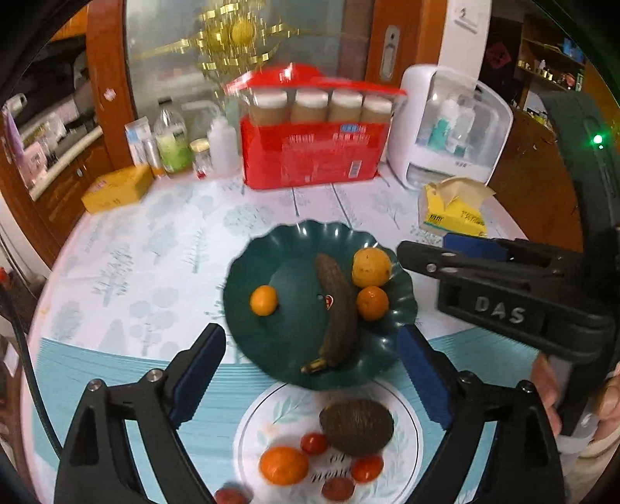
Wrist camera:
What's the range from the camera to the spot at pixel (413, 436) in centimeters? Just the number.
19.3
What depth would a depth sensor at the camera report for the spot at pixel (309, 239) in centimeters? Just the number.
34.9
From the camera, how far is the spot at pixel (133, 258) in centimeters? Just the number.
32.1
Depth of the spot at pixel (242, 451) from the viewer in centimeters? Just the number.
17.9
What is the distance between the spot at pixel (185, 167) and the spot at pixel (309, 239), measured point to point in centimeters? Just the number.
36.2
